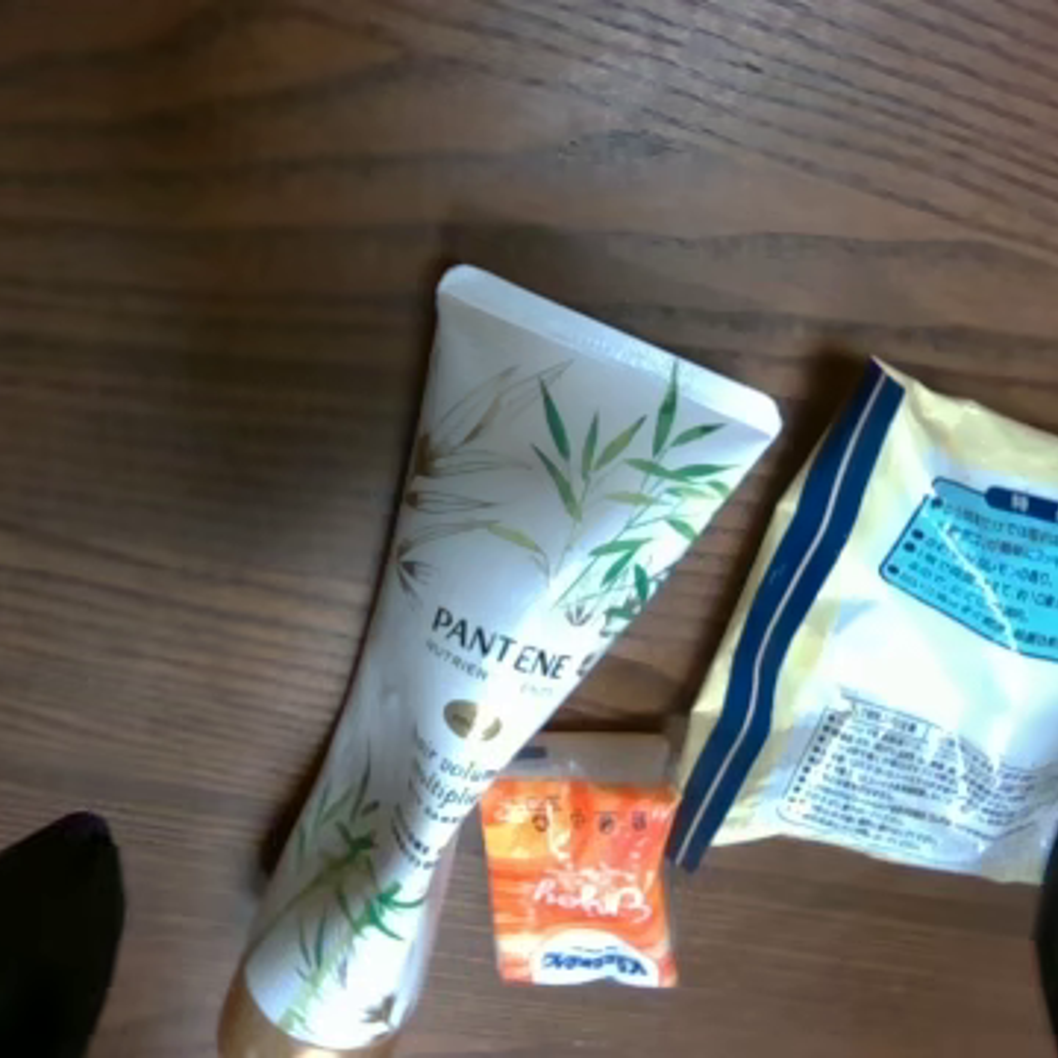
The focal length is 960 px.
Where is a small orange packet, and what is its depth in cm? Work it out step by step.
Location: (580, 797)
Edges: (489, 861), (659, 861)
Apparent span = 659 - 489 = 170 px
Physical span ≈ 4.4 cm
Distance from the camera = focal length × physical span / apparent span = 960 × 4.4 / 170 = 24.8 cm
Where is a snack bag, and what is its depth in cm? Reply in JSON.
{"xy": [1038, 636], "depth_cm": 22.0}
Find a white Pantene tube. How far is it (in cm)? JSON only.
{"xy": [589, 442], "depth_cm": 19.6}
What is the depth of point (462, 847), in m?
0.280
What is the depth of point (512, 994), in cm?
31.1
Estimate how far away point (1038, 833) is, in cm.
26.1
